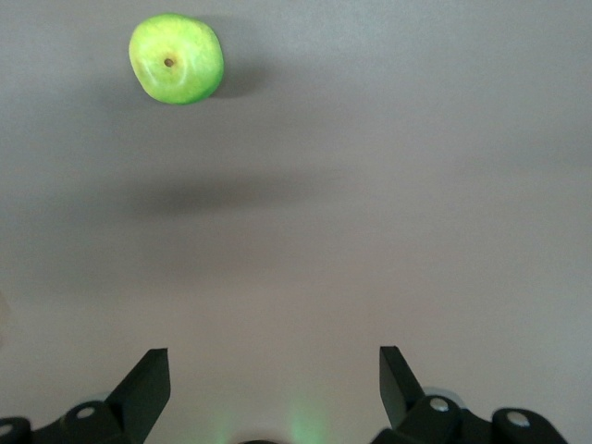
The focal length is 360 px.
The apple at (x=177, y=57) appears at a camera distance of 31cm.
The estimated depth of the surface at (x=113, y=151) from the camera is 40cm.
The range from the camera to the surface at (x=319, y=146) is 41cm.
From the lens, the surface at (x=452, y=276) is about 50cm away.
From the lens, the surface at (x=188, y=109) is about 39cm away.
The image puts the surface at (x=227, y=293) at a depth of 50cm.
